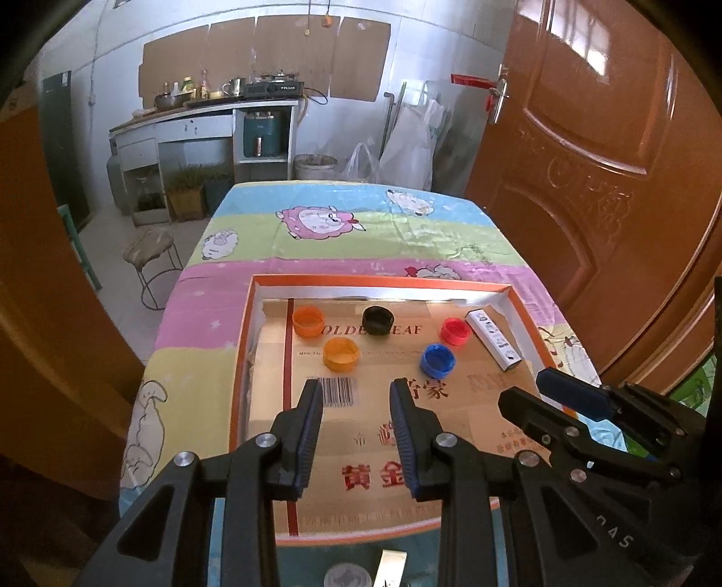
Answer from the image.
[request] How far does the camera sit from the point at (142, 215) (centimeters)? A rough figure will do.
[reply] 137 cm
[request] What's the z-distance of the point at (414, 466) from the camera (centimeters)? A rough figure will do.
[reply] 7 cm
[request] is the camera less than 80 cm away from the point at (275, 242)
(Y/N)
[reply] Y
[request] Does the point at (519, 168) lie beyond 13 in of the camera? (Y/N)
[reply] Y
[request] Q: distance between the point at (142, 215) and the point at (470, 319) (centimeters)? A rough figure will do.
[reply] 205 cm
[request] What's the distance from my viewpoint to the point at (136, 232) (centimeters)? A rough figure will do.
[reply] 135 cm
